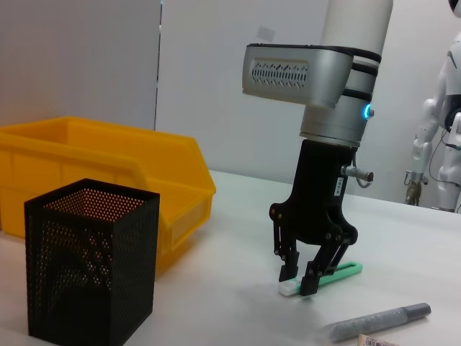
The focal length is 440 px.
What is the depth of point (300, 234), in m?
0.398
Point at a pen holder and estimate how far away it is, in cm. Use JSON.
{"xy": [91, 228], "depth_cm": 29.8}
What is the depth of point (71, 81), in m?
0.591
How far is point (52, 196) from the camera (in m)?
0.336
